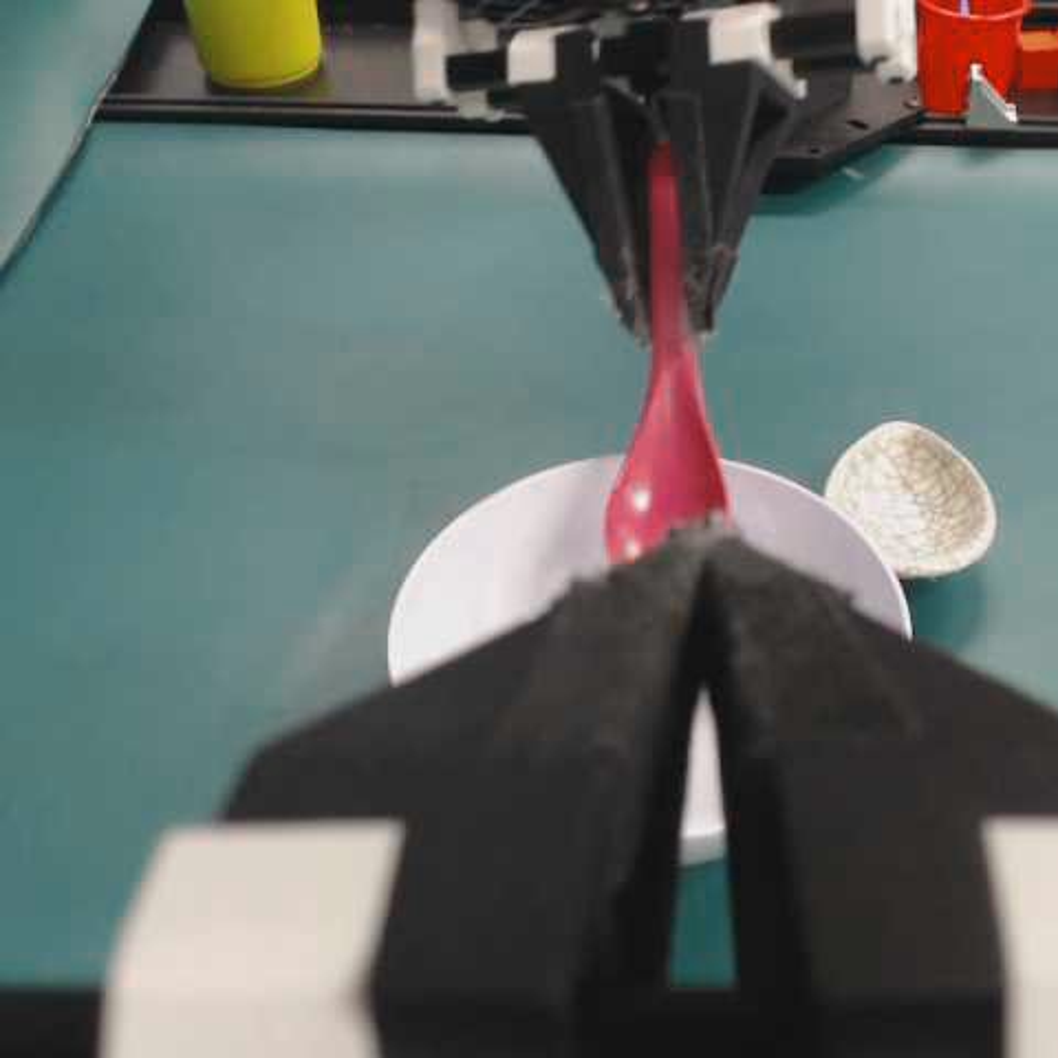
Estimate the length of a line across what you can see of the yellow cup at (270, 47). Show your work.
Physical span ≈ 7.1 cm
Edges: (195, 47), (322, 47)
Span in pixels = 322 - 195 = 127 px
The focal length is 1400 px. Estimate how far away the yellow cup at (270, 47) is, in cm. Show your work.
Distance from the camera = focal length · physical span / span in pixels = 1400 · 7.1 / 127 = 78.3 cm
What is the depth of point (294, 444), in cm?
57.0
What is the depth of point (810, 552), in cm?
46.7
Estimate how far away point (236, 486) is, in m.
0.551
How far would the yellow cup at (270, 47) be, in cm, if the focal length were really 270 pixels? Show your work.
Distance from the camera = focal length · physical span / span in pixels = 270 · 7.1 / 127 = 15.1 cm
